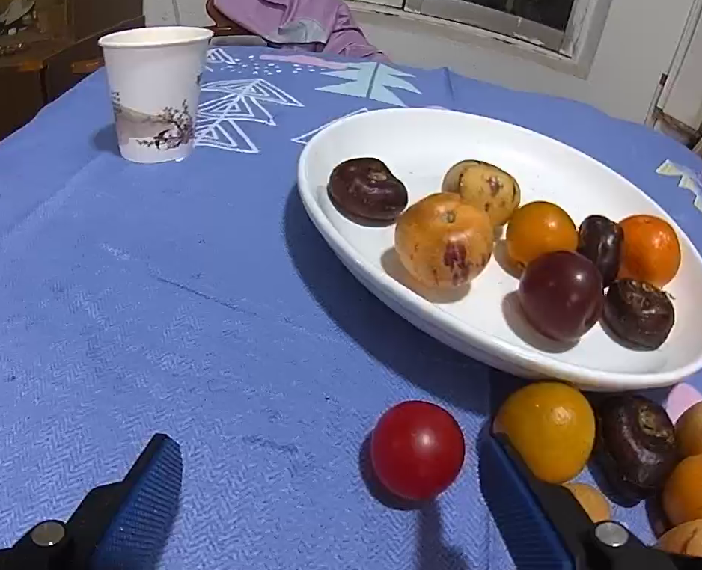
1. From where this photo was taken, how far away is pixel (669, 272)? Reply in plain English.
It's roughly 220 mm from the lens.
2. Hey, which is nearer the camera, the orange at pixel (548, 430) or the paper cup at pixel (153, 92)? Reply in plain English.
It looks like the orange is nearer.
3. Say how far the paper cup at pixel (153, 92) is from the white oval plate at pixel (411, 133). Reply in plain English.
approx 177 mm
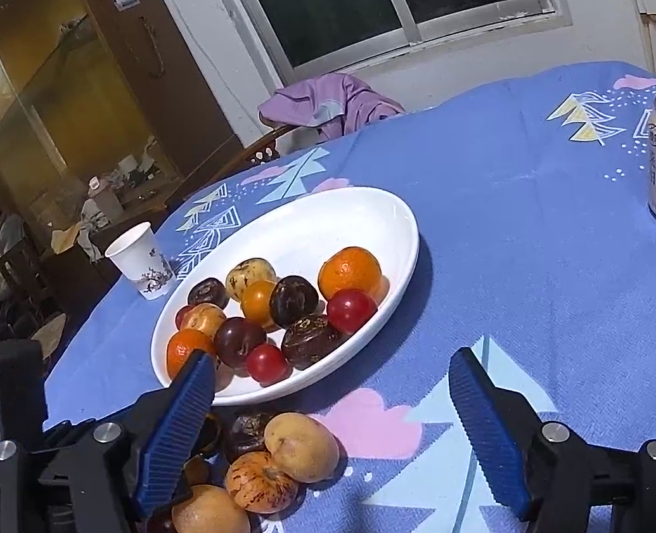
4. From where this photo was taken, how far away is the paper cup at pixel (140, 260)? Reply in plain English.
It's roughly 448 mm from the lens.
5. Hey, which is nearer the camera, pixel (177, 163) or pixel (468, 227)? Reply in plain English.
It looks like pixel (468, 227) is nearer.
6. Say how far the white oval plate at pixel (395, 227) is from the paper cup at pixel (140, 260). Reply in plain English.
approx 318 mm
